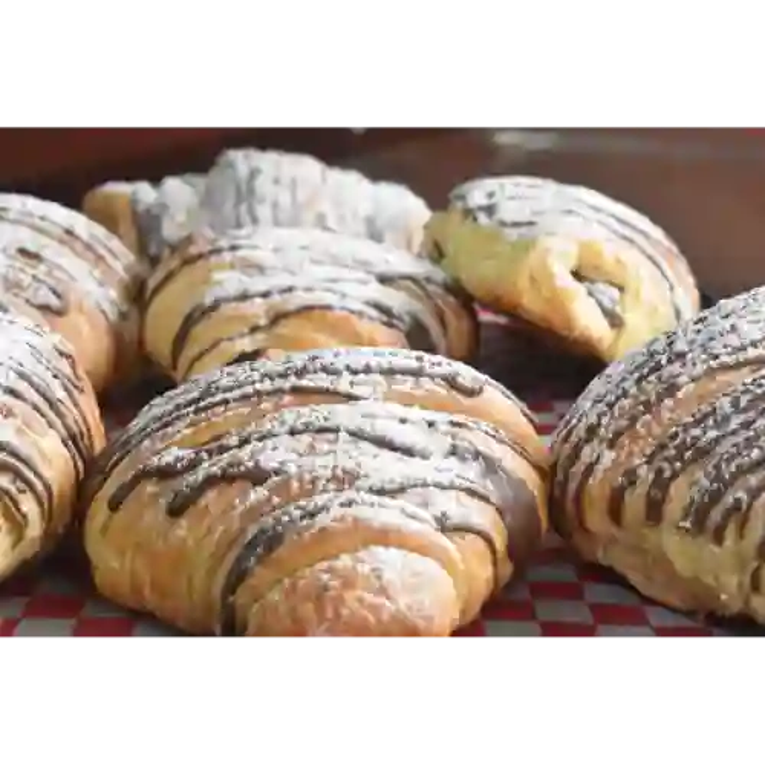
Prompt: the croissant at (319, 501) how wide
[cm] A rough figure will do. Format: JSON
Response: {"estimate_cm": 8}

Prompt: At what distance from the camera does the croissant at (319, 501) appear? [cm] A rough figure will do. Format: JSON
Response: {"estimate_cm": 55}

